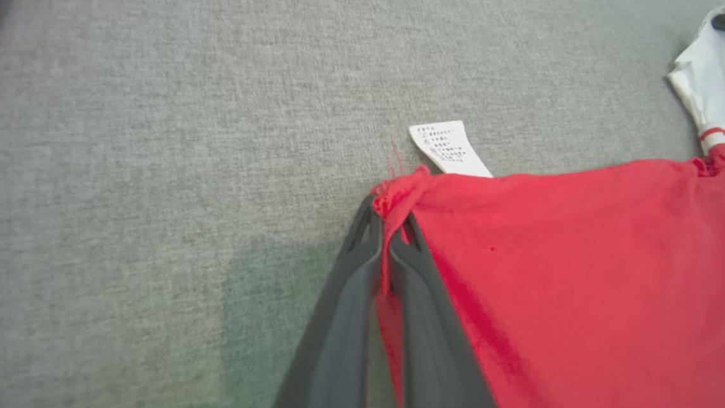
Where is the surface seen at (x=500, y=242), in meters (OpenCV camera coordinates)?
(0.055, 0.015, 0.121)

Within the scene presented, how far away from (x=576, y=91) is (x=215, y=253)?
193 mm

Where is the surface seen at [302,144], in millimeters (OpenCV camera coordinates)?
(-22, -22, 114)

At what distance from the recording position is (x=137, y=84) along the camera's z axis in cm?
10.4

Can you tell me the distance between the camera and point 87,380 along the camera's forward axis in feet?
0.278

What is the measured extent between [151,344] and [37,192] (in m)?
0.056

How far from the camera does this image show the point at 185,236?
0.321 ft

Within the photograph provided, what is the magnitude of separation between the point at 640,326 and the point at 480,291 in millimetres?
81

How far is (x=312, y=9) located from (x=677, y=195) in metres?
0.210

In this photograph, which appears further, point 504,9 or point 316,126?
point 504,9

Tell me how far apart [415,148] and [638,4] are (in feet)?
0.868

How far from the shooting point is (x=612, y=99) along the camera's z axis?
169 mm

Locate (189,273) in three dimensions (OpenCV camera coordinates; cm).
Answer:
(-5.3, 2.1, 9.6)

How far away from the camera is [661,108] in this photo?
183 millimetres

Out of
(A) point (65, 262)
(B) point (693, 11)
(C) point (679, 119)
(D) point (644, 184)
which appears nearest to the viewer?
(A) point (65, 262)

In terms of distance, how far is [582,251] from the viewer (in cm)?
12.9

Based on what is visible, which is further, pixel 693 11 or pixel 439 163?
pixel 693 11

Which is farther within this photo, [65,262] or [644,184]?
[644,184]

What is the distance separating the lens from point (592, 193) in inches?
5.49

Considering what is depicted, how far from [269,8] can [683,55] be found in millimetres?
289

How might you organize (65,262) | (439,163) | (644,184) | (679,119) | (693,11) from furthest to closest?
(693,11)
(679,119)
(644,184)
(439,163)
(65,262)

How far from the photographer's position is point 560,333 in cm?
11.7

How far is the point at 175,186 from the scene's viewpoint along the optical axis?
0.100 meters
